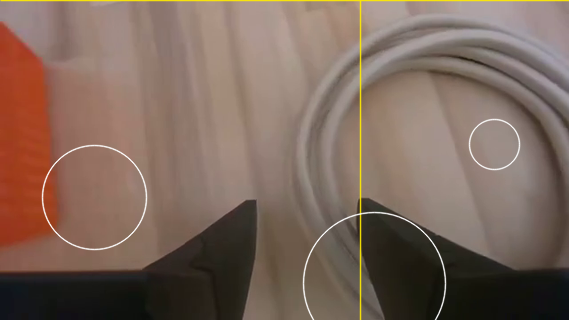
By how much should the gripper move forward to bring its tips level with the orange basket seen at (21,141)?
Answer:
1.6 cm
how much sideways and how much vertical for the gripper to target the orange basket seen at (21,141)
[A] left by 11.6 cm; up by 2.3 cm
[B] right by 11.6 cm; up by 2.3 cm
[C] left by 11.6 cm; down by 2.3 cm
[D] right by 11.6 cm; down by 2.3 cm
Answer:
[A]
